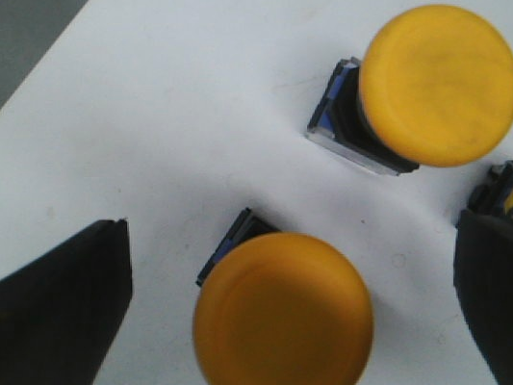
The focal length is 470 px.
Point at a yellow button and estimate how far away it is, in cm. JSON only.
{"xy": [440, 82], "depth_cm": 10.9}
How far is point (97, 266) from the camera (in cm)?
8.7
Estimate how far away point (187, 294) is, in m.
0.169
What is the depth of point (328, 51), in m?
0.184
